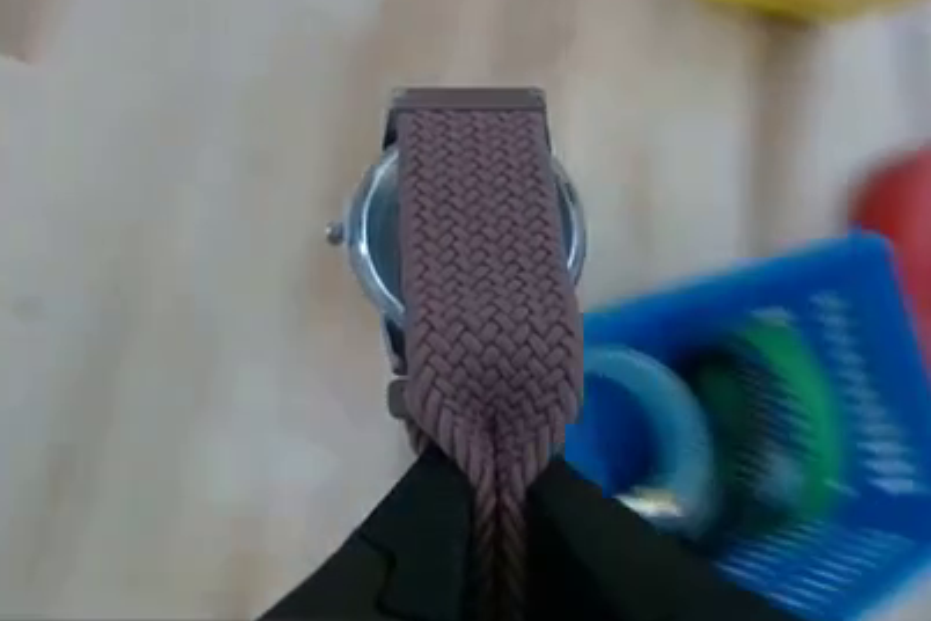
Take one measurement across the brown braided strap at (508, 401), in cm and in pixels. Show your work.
Real span ≈ 2.2 cm
Opposite edges: (406, 405), (577, 399)
Span in pixels = √((577 − 406)² + (405 − 399)²) = 171 px
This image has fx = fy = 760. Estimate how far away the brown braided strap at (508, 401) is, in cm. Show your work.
Distance from the camera = focal length × real span ÷ span in pixels = 760 × 2.2 ÷ 171 = 9.8 cm
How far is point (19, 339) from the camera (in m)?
0.196
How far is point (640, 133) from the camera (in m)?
0.300
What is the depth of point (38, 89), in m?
0.208
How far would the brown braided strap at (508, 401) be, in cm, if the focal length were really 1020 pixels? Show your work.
Distance from the camera = focal length × real span ÷ span in pixels = 1020 × 2.2 ÷ 171 = 13.1 cm
